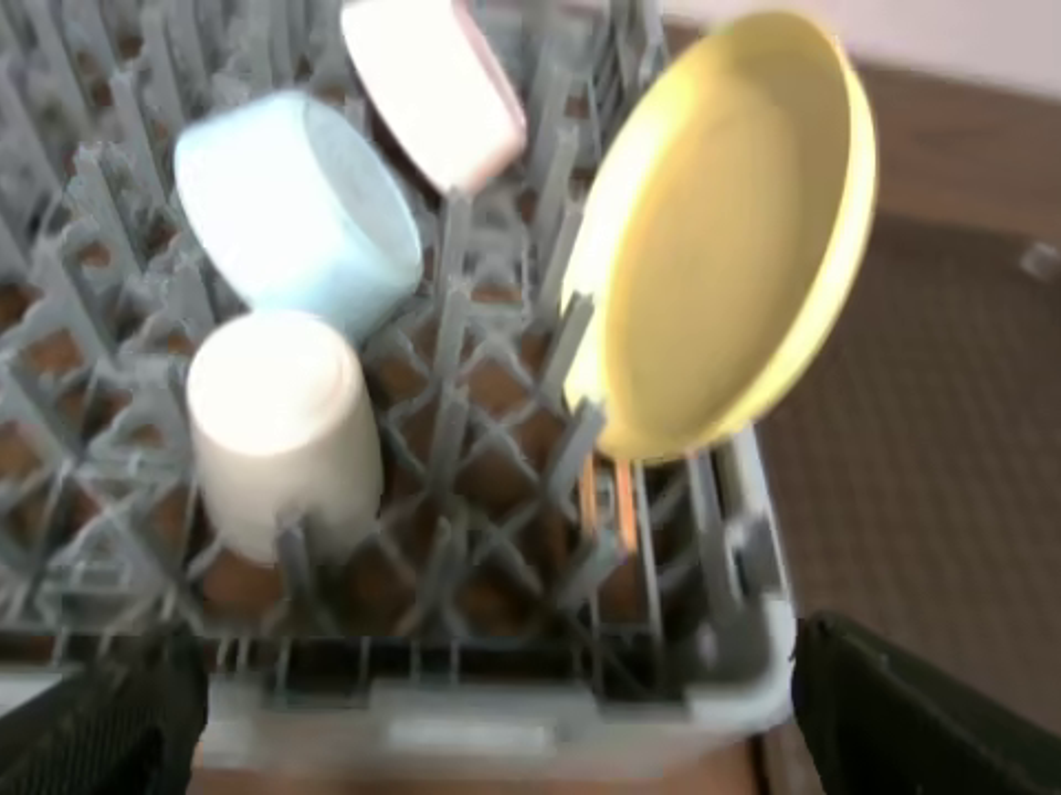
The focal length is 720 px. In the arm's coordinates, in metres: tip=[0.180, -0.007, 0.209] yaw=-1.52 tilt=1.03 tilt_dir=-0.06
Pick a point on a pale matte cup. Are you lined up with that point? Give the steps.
Pale matte cup: at (301, 221)
Going straight down, the gripper lands at: (403, 759)
Offset right in the image ≈ -0.054 m
Offset up in the image ≈ 0.182 m
Image right, in the arm's axes = (cos(yaw), sin(yaw)) = (cos(-1.52), sin(-1.52)) = (0.051, -0.999)
Image up, in the arm's axes = (-sin(yaw), cos(yaw)) = (0.999, 0.051)
Move = offset right × image right + offset up × image up = -0.054 × (0.051, -0.999) + 0.182 × (0.999, 0.051) = (0.179, 0.063) m
Goal = tip + move = (0.180, -0.007) + (0.179, 0.063) = (0.359, 0.056) m
Length of the move = √(0.179² + 0.063²) = 0.190 m
Lined up (within 0.02 m)? 0.190 ≥ 0.02, so no
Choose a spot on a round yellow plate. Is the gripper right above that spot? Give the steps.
Round yellow plate: at (730, 208)
Going straight down, the gripper lands at: (403, 759)
Offset right in the image ≈ 0.122 m
Offset up in the image ≈ 0.211 m
Image right, in the arm's axes = (cos(yaw), sin(yaw)) = (cos(-1.52), sin(-1.52)) = (0.051, -0.999)
Image up, in the arm's axes = (-sin(yaw), cos(yaw)) = (0.999, 0.051)
Move = offset right × image right + offset up × image up = 0.122 × (0.051, -0.999) + 0.211 × (0.999, 0.051) = (0.217, -0.111) m
Goal = tip + move = (0.180, -0.007) + (0.217, -0.111) = (0.397, -0.118) m
Length of the move = √(0.217² + (-0.111)²) = 0.244 m
Lined up (within 0.02 m)? 0.244 ≥ 0.02, so no
